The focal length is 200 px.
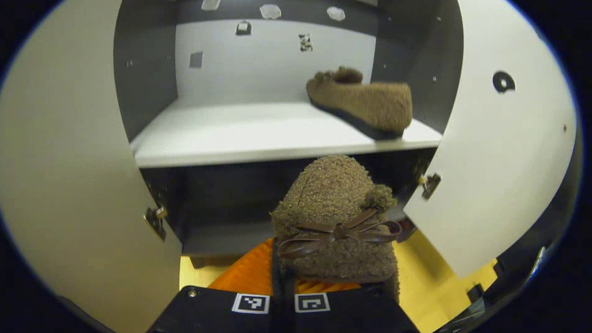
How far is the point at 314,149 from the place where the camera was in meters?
0.230

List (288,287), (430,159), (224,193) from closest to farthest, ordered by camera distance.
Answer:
(288,287) < (430,159) < (224,193)

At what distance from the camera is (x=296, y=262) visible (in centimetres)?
10.2

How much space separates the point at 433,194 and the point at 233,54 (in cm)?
50.8

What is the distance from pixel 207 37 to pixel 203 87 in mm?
131

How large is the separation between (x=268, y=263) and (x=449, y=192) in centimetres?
32.5

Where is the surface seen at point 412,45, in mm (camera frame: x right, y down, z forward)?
(258, -288, 293)

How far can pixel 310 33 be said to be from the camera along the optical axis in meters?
0.351

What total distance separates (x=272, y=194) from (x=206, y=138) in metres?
0.221

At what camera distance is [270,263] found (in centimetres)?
10.9

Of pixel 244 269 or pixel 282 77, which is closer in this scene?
pixel 244 269

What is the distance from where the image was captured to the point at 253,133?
0.243 meters

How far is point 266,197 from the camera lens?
1.306 ft

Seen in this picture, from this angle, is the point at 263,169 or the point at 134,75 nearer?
the point at 134,75

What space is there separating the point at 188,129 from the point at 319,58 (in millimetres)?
344

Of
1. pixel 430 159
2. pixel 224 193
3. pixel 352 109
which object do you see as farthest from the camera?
pixel 224 193

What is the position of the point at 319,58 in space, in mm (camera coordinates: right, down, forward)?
(59, -285, 397)

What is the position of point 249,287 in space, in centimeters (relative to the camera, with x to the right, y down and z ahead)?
(-2.2, 7.0, 8.2)

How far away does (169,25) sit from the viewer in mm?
214

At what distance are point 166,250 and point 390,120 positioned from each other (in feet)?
1.140

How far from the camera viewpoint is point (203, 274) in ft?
1.105

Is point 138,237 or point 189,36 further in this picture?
point 189,36

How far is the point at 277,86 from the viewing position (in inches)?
16.35
